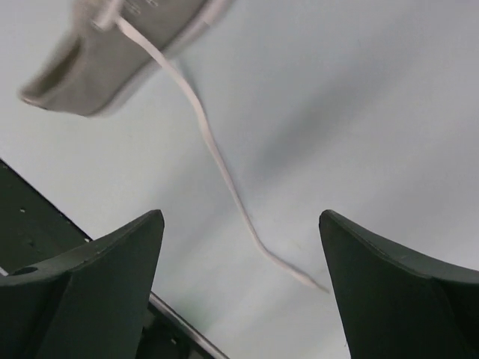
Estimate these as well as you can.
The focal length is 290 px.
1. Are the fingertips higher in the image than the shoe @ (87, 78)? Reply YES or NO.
NO
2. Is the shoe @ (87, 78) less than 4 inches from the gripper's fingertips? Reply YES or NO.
NO
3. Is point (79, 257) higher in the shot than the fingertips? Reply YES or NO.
NO
